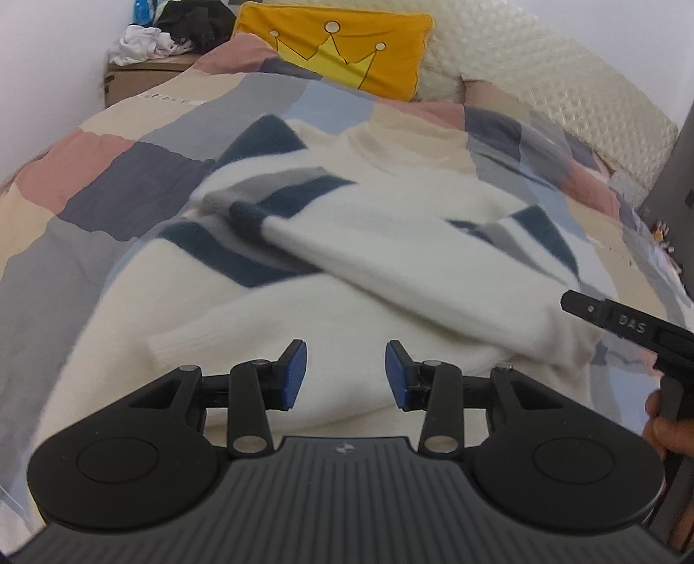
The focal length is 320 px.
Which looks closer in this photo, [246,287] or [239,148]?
[246,287]

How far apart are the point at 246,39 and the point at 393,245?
0.877 meters

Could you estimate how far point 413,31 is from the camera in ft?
2.717

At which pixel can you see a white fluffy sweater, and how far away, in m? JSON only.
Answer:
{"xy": [347, 269], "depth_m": 0.282}

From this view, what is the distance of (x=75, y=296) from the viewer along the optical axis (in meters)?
0.223

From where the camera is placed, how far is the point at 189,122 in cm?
50.2

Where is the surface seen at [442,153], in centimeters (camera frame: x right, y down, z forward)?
(20.7, -26.6, 67.0)

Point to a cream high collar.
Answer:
[391, 142]

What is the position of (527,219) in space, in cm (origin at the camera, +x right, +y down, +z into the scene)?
(25.7, -7.8, 41.4)

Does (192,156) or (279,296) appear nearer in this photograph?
(279,296)

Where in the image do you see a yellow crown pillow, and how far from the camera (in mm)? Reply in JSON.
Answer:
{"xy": [338, 47], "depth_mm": 852}

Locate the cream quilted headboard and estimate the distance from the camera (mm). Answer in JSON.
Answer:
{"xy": [542, 74], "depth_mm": 878}

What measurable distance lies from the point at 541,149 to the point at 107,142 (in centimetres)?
103.3

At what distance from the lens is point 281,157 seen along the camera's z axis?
0.395m

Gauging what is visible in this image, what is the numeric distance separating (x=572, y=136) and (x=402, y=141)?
0.824 meters

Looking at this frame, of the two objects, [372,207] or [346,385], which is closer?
[346,385]

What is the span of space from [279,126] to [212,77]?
0.504 meters

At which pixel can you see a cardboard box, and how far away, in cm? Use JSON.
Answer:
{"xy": [138, 80], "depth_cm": 82.8}

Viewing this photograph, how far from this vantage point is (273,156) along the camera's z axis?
15.37 inches

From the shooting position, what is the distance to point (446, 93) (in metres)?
1.011

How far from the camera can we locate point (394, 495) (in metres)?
0.047

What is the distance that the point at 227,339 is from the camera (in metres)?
0.223

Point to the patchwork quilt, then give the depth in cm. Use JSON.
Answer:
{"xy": [108, 191], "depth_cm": 32.4}
